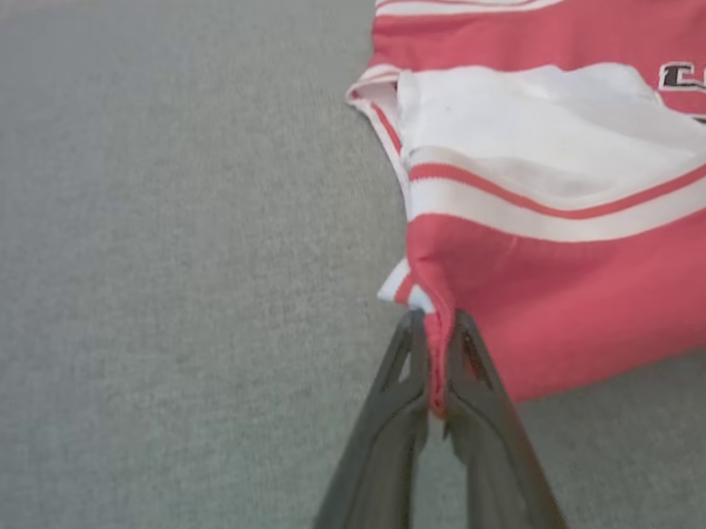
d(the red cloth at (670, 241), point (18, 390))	22.1 cm
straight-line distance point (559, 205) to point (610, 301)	3.7 cm
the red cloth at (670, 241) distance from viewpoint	13.0 cm
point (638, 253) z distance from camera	13.0 cm
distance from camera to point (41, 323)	17.5 cm
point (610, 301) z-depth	11.9 cm
